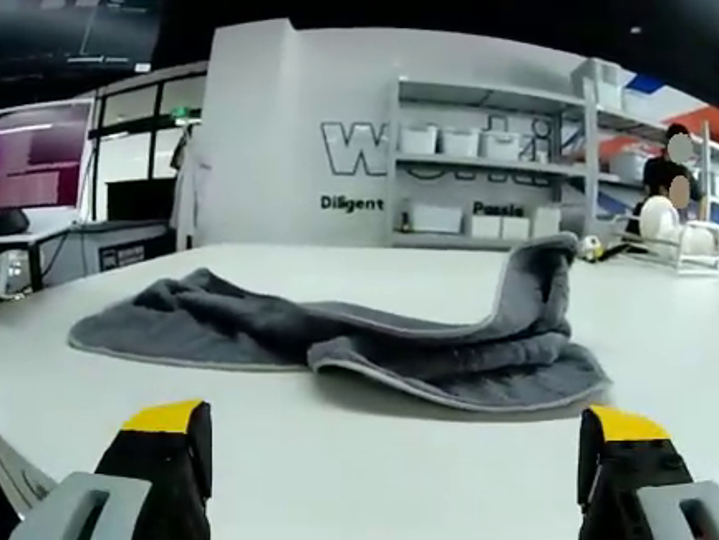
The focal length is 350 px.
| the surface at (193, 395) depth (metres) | 0.26 |
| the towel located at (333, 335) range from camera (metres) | 0.31 |
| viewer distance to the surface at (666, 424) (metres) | 0.18 |
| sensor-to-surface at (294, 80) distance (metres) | 2.78 |
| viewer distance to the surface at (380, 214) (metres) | 2.97 |
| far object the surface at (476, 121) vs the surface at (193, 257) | surface at (476, 121) |
